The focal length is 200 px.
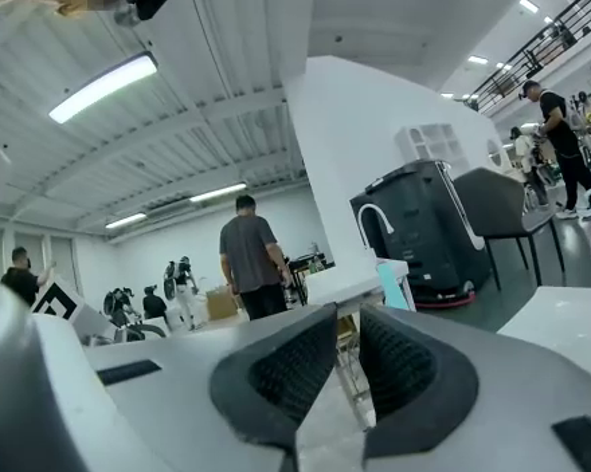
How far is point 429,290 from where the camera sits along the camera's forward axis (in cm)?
116.5

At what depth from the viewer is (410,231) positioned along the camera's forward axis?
121.9 centimetres

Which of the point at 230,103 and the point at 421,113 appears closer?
the point at 230,103

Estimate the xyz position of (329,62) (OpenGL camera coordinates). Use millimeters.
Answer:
(402, 2753, -2527)

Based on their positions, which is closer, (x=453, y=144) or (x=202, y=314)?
(x=453, y=144)

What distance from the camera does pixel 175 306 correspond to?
4605mm

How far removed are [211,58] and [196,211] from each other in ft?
11.13

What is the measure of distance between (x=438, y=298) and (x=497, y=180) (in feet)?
2.68

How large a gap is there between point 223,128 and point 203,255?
9.347 ft

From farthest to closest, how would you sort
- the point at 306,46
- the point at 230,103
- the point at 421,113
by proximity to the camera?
the point at 421,113 → the point at 230,103 → the point at 306,46

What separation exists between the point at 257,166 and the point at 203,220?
1.82 meters

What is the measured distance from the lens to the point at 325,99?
7.771 ft

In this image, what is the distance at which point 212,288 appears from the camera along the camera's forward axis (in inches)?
180.39

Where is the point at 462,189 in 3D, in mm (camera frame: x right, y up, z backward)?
(945, 248, -887)

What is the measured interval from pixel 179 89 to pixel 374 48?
18.236 feet

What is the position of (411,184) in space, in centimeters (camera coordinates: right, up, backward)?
(75.4, 33.3, -115.5)

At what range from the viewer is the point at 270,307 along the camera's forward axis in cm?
179.5

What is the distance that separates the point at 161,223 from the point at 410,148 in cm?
505.7

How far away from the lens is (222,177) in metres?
3.79

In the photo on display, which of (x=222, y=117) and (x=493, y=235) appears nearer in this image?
(x=493, y=235)

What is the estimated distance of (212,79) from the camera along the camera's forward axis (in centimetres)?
175.1

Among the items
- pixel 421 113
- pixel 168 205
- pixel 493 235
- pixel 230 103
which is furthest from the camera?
pixel 168 205

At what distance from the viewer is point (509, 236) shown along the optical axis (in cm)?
68.8
